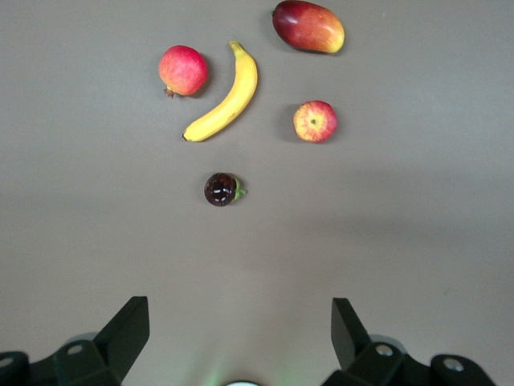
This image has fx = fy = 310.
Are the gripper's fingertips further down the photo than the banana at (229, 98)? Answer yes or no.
Yes.

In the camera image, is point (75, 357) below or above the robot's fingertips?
Below.

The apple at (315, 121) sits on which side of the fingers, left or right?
Right.

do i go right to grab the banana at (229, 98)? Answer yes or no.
No.

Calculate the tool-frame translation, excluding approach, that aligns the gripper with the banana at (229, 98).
0.042 m left, 0.197 m up.

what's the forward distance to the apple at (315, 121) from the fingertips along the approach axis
0.354 m.

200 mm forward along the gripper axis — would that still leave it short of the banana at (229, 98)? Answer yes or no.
Yes.

